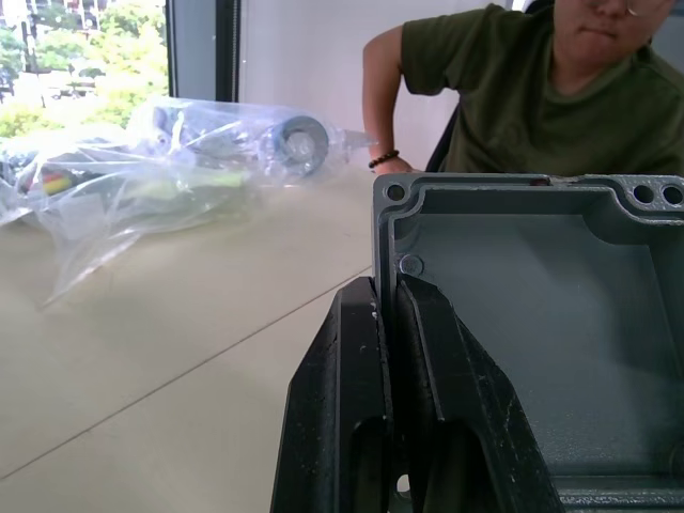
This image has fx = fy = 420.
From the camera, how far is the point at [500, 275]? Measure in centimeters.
10.6 centimeters.
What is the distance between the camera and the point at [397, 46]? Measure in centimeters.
82.8 centimeters.
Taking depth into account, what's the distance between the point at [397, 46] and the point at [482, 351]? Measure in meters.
0.878 meters.
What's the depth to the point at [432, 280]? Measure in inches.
4.1 inches.
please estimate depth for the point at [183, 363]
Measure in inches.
9.5 inches.
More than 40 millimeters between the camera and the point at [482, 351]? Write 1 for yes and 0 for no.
1
